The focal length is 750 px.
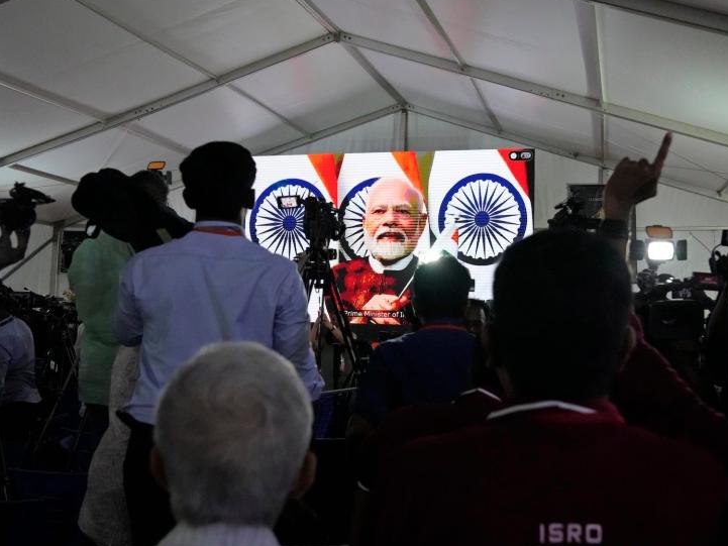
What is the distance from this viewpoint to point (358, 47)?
7.97 metres

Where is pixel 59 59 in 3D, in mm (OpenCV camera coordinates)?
(-2733, -1922, 6714)

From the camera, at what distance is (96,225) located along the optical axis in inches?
78.0

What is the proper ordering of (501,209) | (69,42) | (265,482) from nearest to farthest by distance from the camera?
(265,482) < (69,42) < (501,209)

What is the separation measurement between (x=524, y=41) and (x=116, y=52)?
12.2ft

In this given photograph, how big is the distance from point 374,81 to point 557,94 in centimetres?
283

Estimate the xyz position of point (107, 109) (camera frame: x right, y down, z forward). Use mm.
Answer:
(-2733, -1748, 7992)

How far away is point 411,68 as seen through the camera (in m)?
8.06

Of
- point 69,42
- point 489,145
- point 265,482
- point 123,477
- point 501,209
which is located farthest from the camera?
point 489,145

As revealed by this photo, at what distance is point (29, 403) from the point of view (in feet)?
13.9

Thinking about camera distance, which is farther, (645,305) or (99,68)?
(99,68)

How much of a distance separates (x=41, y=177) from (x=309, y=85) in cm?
340

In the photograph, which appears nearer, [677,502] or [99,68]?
[677,502]

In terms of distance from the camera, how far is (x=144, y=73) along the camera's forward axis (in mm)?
7458

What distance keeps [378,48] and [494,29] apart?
1906 mm

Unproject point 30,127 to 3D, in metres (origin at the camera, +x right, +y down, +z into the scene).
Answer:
(-3.46, -1.51, 7.82)

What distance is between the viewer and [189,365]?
83 cm

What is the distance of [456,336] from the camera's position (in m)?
2.12

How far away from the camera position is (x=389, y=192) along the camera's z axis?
820 centimetres

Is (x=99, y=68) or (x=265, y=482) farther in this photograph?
(x=99, y=68)

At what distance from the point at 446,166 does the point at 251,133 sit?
2.96 m

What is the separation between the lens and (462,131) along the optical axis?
31.6ft

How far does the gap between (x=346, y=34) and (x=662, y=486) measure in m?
7.39
